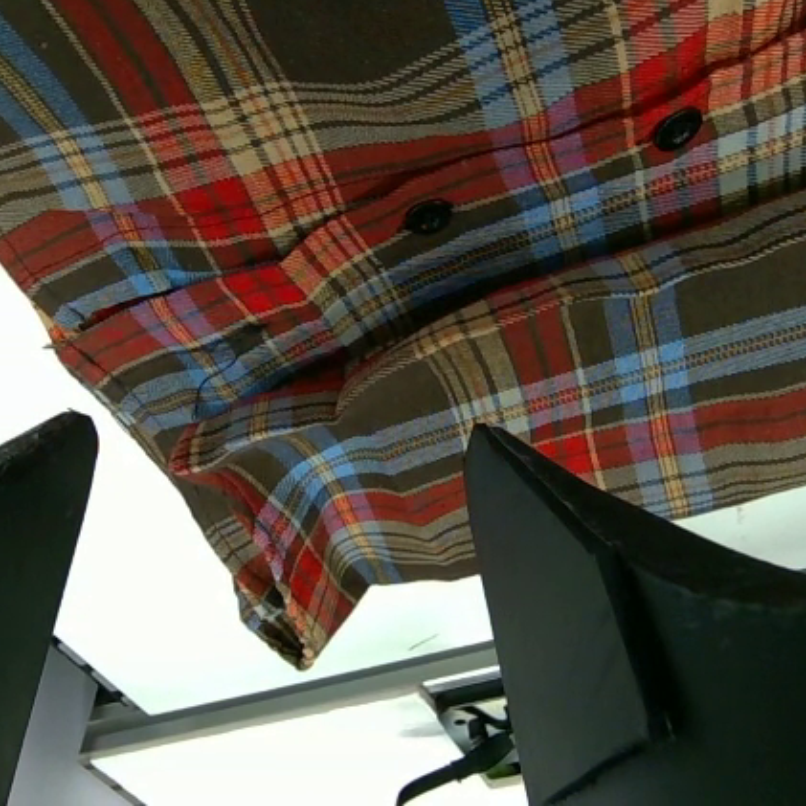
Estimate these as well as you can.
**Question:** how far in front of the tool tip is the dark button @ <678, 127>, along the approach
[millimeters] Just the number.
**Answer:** 82

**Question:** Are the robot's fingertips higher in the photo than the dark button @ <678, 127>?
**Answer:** no

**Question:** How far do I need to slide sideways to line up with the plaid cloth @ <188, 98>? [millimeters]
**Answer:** 23 to the left

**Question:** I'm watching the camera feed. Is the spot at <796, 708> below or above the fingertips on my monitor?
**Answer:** below

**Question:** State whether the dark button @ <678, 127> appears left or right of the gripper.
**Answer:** right

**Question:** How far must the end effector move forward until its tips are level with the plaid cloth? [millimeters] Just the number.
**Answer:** 77

